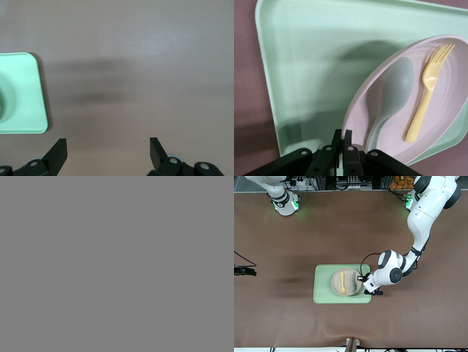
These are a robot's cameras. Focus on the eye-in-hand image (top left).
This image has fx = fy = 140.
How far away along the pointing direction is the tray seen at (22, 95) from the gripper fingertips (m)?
0.300m
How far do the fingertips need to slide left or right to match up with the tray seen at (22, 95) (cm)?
Left by 30.0cm
